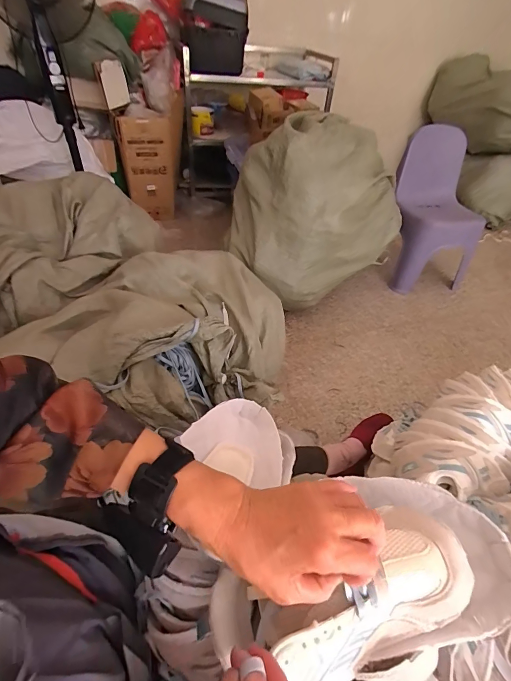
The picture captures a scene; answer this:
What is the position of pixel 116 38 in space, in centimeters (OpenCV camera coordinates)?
(-44.6, -96.7, 108.9)

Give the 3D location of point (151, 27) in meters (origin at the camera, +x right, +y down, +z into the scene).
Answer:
(-0.300, -0.903, 0.983)

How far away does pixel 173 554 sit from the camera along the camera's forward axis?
0.939 feet

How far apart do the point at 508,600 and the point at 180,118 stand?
5.096 feet

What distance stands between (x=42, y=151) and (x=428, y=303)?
1753mm

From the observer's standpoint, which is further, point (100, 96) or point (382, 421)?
point (100, 96)

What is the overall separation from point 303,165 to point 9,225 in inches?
32.18

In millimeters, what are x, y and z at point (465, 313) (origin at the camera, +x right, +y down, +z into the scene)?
(848, -111, 1377)

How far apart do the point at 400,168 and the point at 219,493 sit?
55.72 inches

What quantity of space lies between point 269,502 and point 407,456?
388 millimetres

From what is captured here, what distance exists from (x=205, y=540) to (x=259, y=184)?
3.236 ft

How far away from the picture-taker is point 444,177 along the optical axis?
1.299m

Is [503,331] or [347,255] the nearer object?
[347,255]

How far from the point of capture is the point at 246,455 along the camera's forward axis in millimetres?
493

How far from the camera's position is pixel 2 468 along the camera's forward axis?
10.34 inches

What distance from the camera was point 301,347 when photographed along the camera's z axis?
119.5 cm

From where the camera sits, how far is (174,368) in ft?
2.295

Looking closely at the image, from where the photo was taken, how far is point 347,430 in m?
0.977

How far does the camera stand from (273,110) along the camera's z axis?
4.047ft

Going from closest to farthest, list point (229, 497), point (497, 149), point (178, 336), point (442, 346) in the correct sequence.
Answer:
point (229, 497), point (178, 336), point (442, 346), point (497, 149)

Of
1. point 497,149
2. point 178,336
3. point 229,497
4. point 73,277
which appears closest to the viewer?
point 229,497

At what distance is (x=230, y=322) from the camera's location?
78.5 cm

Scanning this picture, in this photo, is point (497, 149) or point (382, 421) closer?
point (382, 421)
